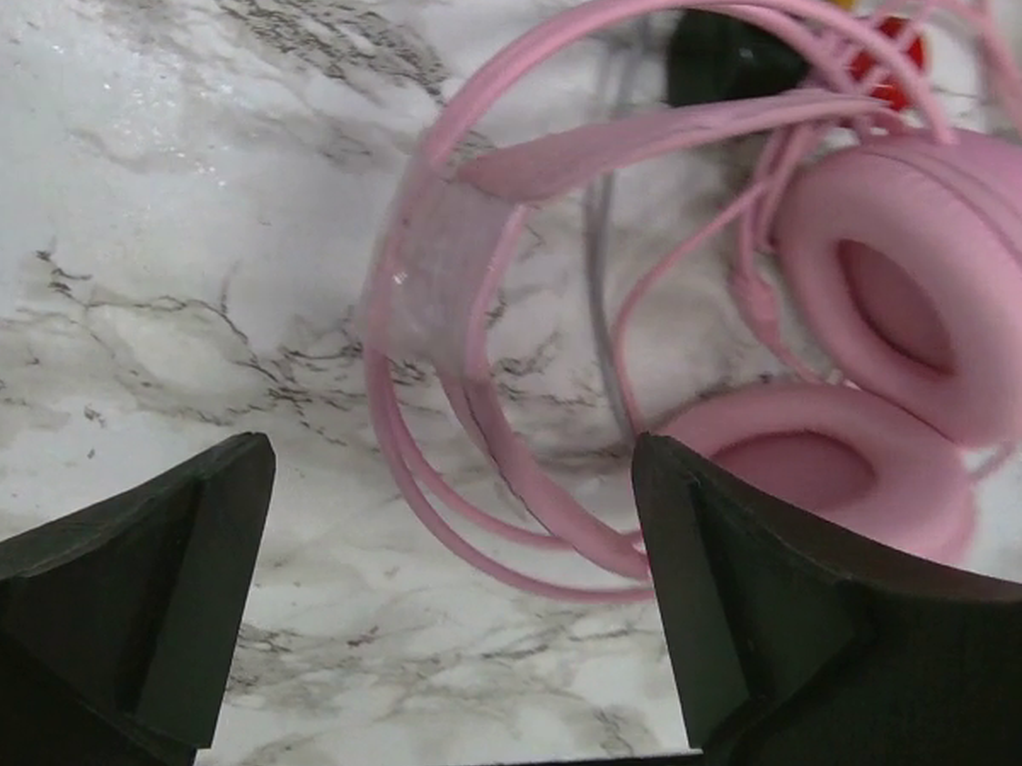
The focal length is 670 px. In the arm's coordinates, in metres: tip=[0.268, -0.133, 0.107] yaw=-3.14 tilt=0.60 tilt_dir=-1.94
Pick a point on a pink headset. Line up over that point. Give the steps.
Pink headset: at (891, 232)
Where the gripper would land: (398, 339)
Gap right in the image ≈ 0.131 m
Gap up in the image ≈ 0.042 m
Image right, in the arm's axes = (cos(yaw), sin(yaw)) = (cos(-3.14), sin(-3.14)) = (-1.000, -0.002)
Image up, in the arm's axes = (-sin(yaw), cos(yaw)) = (0.002, -1.000)
Move = gap right × image right + gap up × image up = 0.131 × (-1.000, -0.002) + 0.042 × (0.002, -1.000) = (-0.131, -0.042) m
New position = tip + move = (0.268, -0.133) + (-0.131, -0.042) = (0.137, -0.175) m
Length of the move = √((-0.131)² + (-0.042)²) = 0.138 m
Lined up to begin with (within 0.02 m)? 0.138 ≥ 0.02, so no
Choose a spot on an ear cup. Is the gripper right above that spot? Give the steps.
Ear cup: at (903, 273)
Where the gripper would land: (398, 339)
Gap right in the image ≈ 0.148 m
Gap up in the image ≈ 0.028 m
Image right, in the arm's axes = (cos(yaw), sin(yaw)) = (cos(-3.14), sin(-3.14)) = (-1.000, -0.002)
Image up, in the arm's axes = (-sin(yaw), cos(yaw)) = (0.002, -1.000)
Move = gap right × image right + gap up × image up = 0.148 × (-1.000, -0.002) + 0.028 × (0.002, -1.000) = (-0.148, -0.028) m
New position = tip + move = (0.268, -0.133) + (-0.148, -0.028) = (0.120, -0.161) m
Length of the move = √((-0.148)² + (-0.028)²) = 0.151 m
Lined up (within 0.02 m)? 0.151 ≥ 0.02, so no
